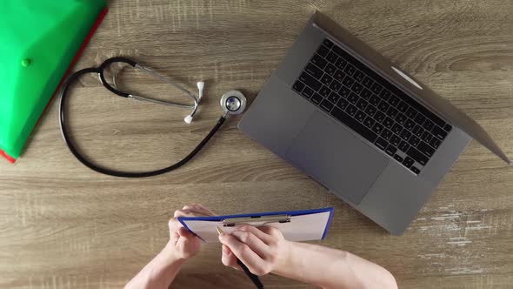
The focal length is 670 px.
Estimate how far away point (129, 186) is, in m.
1.227
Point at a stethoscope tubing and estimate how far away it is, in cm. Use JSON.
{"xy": [120, 94], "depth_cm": 120.0}
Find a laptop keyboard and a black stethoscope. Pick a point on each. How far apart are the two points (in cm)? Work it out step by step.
Laptop keyboard: at (370, 107), depth: about 118.9 cm
Black stethoscope: at (226, 104), depth: about 120.7 cm
Offset in the image plane: about 25.8 cm
Depth offset = 120.7 - 118.9 = 1.8 cm
Straight-line distance = sqrt(offset in the image plane^2 + depth offset^2) = sqrt(25.8^2 + 1.8^2) = 25.9 cm
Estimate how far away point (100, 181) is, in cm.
122.6
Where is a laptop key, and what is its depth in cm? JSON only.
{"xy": [354, 124], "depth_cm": 119.2}
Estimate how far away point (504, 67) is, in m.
1.228
